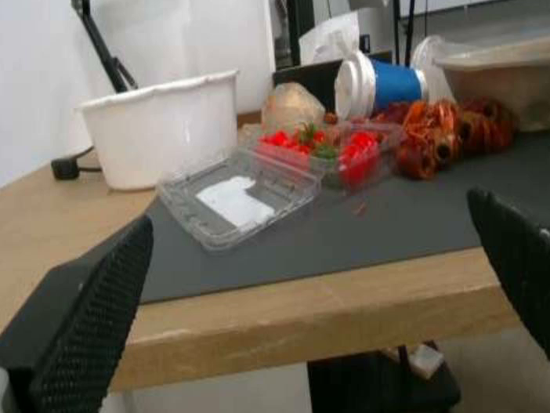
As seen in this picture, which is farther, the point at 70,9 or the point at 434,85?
the point at 70,9

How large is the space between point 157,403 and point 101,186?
1.985 feet

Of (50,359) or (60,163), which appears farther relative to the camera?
(60,163)

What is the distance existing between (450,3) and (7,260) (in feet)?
8.939

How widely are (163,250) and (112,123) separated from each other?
7.89 inches

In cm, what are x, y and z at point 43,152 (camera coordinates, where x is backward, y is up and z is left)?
(-84.0, 8.9, 50.9)

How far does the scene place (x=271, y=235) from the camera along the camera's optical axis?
11.42 inches

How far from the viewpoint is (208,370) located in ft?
0.679

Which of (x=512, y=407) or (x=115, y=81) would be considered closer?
(x=115, y=81)

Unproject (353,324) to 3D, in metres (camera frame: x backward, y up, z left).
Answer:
(-0.201, -0.046, -0.042)

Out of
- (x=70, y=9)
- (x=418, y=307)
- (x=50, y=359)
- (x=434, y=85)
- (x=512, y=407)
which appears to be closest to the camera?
(x=50, y=359)

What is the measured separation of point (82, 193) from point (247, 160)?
0.818ft

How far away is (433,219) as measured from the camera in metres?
0.266

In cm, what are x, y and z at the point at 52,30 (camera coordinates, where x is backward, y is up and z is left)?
(-78.1, 27.3, 46.2)

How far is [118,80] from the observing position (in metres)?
0.675

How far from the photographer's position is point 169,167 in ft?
1.522

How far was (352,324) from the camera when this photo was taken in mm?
201

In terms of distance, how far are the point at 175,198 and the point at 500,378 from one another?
1217 millimetres

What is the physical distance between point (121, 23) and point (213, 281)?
0.677 meters

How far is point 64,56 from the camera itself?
2.601 ft

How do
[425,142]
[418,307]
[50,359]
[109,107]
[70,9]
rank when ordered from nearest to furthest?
[50,359]
[418,307]
[425,142]
[109,107]
[70,9]

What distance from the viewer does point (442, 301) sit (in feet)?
0.645

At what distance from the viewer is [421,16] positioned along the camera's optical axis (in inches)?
97.58
